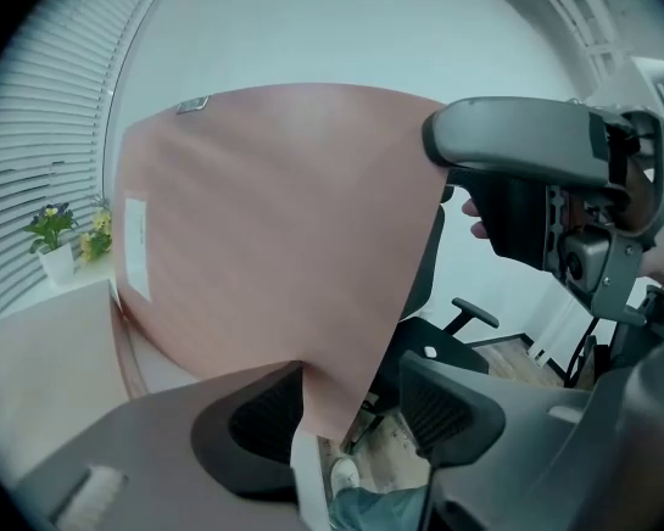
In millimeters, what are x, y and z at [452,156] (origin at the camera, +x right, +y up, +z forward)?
(53, 50, 65)

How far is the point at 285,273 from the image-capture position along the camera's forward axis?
94 millimetres

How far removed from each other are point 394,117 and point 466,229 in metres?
0.95

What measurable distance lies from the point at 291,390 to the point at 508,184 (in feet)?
0.65

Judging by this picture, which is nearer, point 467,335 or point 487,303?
point 487,303

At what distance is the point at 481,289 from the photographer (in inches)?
36.09

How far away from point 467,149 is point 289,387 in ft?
0.43

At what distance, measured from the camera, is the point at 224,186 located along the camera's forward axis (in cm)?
9.2

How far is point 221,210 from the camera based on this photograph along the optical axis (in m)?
0.10

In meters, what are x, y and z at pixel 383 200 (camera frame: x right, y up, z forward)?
(0.027, 0.035, 0.093)

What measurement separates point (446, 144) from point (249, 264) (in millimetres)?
115

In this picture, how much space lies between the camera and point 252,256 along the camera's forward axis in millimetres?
96

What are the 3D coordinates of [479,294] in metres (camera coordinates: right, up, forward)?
(0.922, -0.181, 0.932)

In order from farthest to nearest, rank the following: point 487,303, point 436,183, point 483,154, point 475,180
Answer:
1. point 487,303
2. point 475,180
3. point 436,183
4. point 483,154

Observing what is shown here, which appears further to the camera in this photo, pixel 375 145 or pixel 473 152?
pixel 375 145

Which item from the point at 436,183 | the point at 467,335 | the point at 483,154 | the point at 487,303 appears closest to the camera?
the point at 483,154

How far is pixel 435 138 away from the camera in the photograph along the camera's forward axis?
6.6 centimetres

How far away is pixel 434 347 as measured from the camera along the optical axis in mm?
695

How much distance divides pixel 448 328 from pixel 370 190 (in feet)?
3.10

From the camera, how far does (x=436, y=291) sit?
35.90 inches

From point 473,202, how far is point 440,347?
80.4 cm

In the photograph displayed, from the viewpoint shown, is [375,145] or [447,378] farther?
[375,145]

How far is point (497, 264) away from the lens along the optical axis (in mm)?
847
